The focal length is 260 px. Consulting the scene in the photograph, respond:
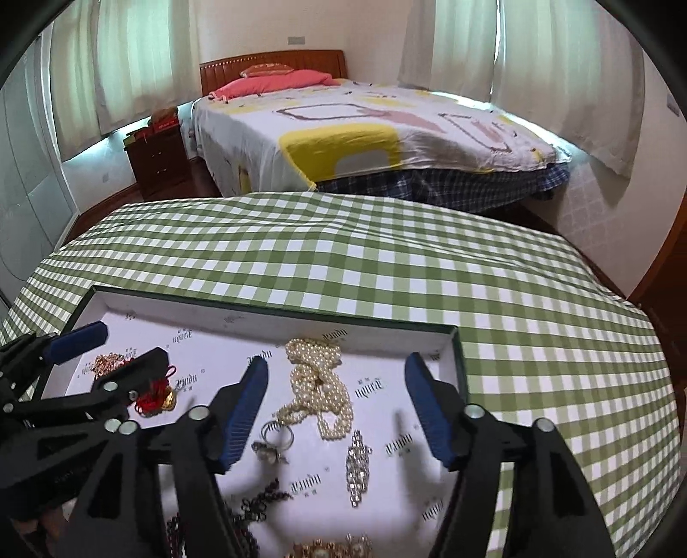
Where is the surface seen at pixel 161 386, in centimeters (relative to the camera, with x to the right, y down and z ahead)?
(-12.1, 6.3, 14.6)

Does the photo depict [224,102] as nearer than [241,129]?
No

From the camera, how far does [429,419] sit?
0.086 m

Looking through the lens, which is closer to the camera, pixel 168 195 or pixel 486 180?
pixel 486 180

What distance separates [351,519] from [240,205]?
1.211 feet

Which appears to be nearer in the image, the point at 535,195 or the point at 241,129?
the point at 241,129

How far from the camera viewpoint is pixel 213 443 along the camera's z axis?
0.214ft

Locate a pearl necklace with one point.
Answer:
(320, 386)

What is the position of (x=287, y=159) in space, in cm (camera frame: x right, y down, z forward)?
(-6.9, -19.7, 34.1)

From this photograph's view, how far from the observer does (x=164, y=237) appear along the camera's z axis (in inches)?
11.33

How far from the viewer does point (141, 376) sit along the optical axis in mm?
101

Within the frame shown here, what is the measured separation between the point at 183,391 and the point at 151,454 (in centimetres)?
11.3

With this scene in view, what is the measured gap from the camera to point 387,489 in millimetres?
118

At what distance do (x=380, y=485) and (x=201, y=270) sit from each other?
0.243 meters

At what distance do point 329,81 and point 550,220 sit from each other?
182.0cm

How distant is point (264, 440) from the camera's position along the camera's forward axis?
13.9 centimetres

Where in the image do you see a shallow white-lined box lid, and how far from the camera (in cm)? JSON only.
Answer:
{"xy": [258, 316], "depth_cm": 17.0}

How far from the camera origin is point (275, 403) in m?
0.155

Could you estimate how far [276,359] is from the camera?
0.579ft

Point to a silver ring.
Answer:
(279, 436)
